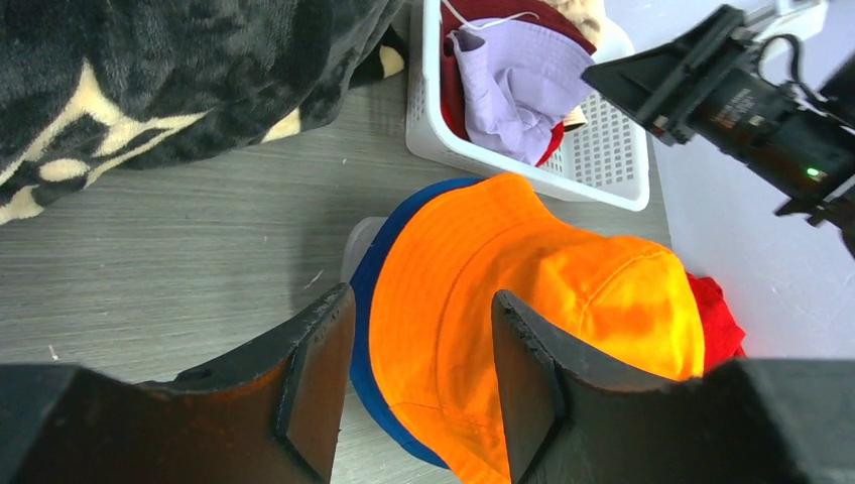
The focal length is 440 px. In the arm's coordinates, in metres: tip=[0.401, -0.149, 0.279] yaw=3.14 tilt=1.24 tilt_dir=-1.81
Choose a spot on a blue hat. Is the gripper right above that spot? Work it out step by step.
Blue hat: at (363, 281)
Going straight down, the gripper lands at: (245, 342)
Error right in the image ≈ 0.048 m
Error up in the image ≈ 0.036 m
Image right, in the arm's axes = (cos(yaw), sin(yaw)) = (cos(3.14), sin(3.14)) = (-1.000, 0.002)
Image up, in the arm's axes = (-sin(yaw), cos(yaw)) = (-0.002, -1.000)
Move = error right × image right + error up × image up = 0.048 × (-1.000, 0.002) + 0.036 × (-0.002, -1.000) = (-0.048, -0.036) m
New position = tip + move = (0.401, -0.149) + (-0.048, -0.036) = (0.353, -0.185) m
Distance to move = √((-0.048)² + (-0.036)²) = 0.060 m
Lined up (within 0.02 m)? 0.060 ≥ 0.02, so no
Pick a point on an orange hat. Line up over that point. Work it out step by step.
Orange hat: at (482, 242)
Going straight down, the gripper lands at: (245, 342)
Error right in the image ≈ 0.096 m
Error up in the image ≈ 0.054 m
Image right, in the arm's axes = (cos(yaw), sin(yaw)) = (cos(3.14), sin(3.14)) = (-1.000, 0.002)
Image up, in the arm's axes = (-sin(yaw), cos(yaw)) = (-0.002, -1.000)
Move = error right × image right + error up × image up = 0.096 × (-1.000, 0.002) + 0.054 × (-0.002, -1.000) = (-0.096, -0.054) m
New position = tip + move = (0.401, -0.149) + (-0.096, -0.054) = (0.305, -0.203) m
Distance to move = √((-0.096)² + (-0.054)²) = 0.110 m
Lined up before the move (within 0.02 m)? 0.110 ≥ 0.02, so no
